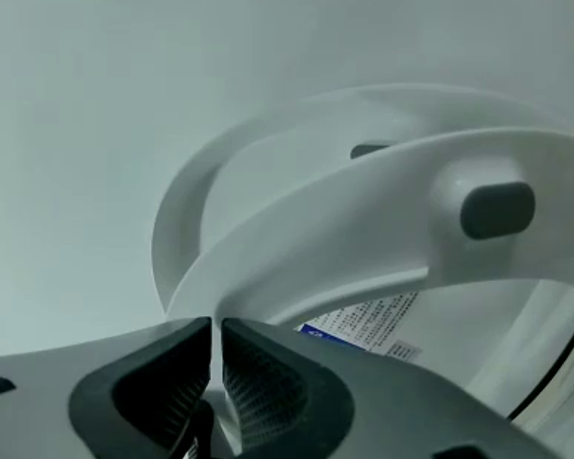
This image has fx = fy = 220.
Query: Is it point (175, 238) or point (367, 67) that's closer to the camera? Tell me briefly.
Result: Looks like point (367, 67).
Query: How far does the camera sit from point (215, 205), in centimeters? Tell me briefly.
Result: Estimated at 22 cm.
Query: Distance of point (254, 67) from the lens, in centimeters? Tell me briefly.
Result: Point (254, 67) sits about 18 cm away.
